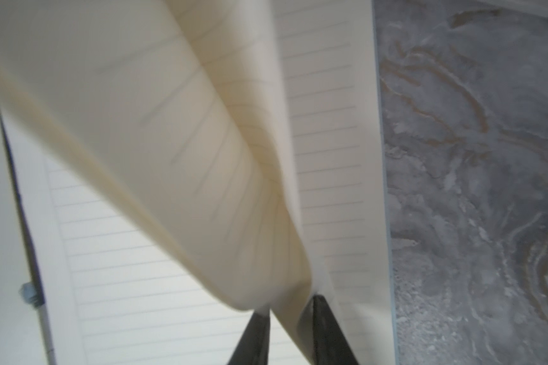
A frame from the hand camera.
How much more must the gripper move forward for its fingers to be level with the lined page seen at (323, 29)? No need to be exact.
0.06 m.
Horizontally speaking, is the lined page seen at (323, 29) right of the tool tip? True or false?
True.
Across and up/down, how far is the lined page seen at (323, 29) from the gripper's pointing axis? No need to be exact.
0.01 m to the right, 0.11 m up.
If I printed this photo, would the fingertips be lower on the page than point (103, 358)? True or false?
False.
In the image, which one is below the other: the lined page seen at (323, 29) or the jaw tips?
The jaw tips.
